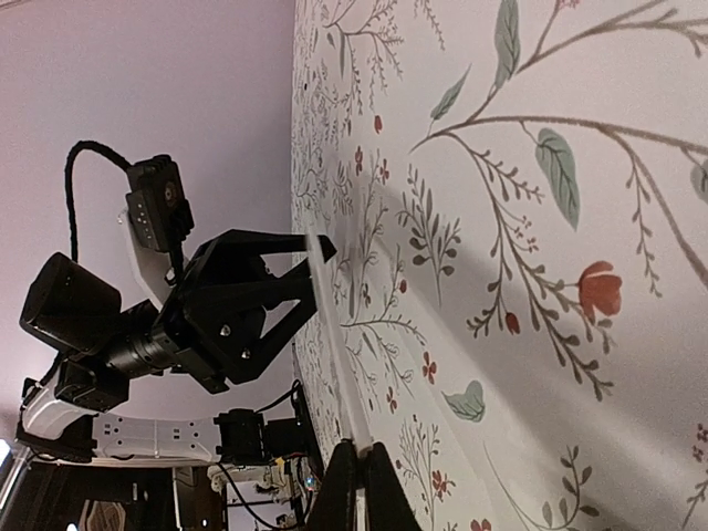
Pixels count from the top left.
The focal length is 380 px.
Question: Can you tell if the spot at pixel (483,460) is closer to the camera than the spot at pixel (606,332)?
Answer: Nope

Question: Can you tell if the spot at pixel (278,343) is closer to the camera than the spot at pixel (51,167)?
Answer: Yep

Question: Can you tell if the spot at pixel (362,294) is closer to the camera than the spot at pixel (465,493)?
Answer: Nope

